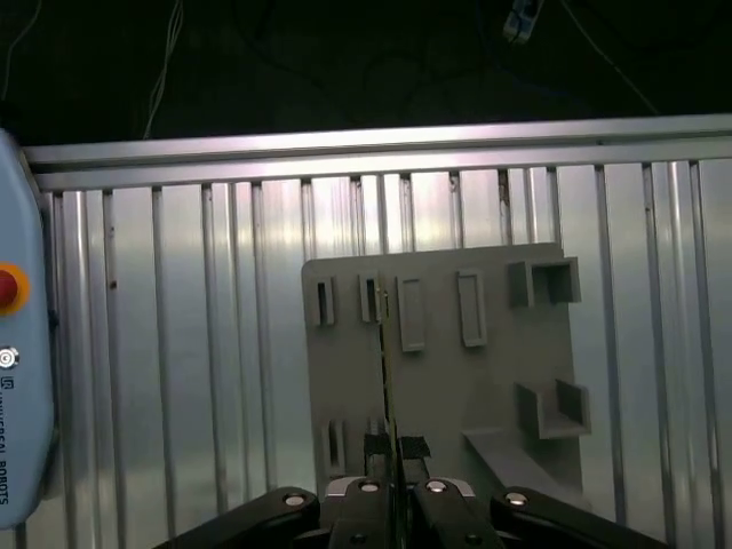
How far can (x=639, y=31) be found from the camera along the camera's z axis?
1192 millimetres

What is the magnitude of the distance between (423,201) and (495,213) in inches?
2.31

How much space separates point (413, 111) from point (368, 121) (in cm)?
11.8

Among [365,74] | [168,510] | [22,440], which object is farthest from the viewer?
[365,74]

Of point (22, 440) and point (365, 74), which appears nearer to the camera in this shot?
point (22, 440)

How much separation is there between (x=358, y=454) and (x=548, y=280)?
199mm

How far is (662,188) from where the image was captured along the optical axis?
368mm

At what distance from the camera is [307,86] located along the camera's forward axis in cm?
115.8

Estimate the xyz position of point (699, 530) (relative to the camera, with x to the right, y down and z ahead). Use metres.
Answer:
(0.268, 0.199, 0.358)

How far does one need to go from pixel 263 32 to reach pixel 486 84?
593 millimetres

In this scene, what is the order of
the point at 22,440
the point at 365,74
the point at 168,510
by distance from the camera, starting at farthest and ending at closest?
1. the point at 365,74
2. the point at 168,510
3. the point at 22,440

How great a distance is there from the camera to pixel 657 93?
118.3 centimetres

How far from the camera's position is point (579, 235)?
365 mm

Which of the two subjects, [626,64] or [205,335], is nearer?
[205,335]

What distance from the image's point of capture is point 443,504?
10.0 cm

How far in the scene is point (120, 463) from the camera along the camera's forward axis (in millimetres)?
354

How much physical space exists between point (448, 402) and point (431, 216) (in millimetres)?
146

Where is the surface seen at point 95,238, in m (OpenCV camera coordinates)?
(-0.214, -0.034, 0.358)

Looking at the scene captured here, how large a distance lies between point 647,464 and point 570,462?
6.7 centimetres

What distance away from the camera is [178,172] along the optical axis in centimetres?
36.0

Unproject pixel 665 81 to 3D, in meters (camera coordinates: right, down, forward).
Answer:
(0.797, -0.528, 1.186)

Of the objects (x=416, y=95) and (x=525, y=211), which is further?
(x=416, y=95)

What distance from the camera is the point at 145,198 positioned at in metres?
0.360
